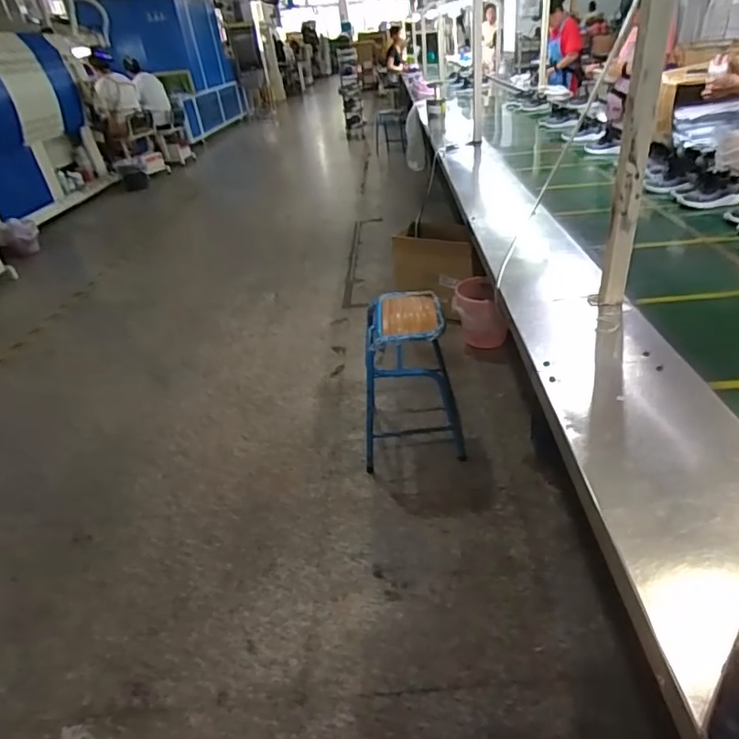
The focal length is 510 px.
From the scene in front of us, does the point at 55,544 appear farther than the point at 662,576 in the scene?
Yes

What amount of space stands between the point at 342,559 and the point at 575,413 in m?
0.88

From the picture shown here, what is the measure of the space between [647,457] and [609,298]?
44.6cm

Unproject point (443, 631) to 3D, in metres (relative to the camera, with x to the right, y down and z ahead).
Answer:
(0.186, 0.639, 1.211)

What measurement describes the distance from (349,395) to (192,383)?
800 millimetres

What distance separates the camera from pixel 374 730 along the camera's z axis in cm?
105.7

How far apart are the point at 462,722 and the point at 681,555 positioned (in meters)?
0.73

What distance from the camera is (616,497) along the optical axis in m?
0.64

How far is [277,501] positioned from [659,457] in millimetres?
1156

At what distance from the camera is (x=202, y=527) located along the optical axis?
5.150 ft

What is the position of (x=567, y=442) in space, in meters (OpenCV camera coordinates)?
(0.297, 0.111, 0.738)

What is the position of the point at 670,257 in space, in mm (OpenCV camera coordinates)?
(811, -294, 1324)

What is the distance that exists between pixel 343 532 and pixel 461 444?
47.4 centimetres

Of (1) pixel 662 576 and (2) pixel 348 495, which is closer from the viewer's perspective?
(1) pixel 662 576

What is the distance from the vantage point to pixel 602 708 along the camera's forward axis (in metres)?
1.00

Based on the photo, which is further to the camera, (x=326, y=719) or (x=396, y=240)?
(x=396, y=240)

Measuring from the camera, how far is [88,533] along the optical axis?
1639mm

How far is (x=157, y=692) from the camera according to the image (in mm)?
1207

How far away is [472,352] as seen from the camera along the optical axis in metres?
2.05

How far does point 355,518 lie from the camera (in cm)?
151.2

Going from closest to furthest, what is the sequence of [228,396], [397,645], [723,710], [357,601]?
[723,710] → [397,645] → [357,601] → [228,396]

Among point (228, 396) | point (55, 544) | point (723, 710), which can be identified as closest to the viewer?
point (723, 710)

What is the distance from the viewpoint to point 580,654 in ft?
3.64
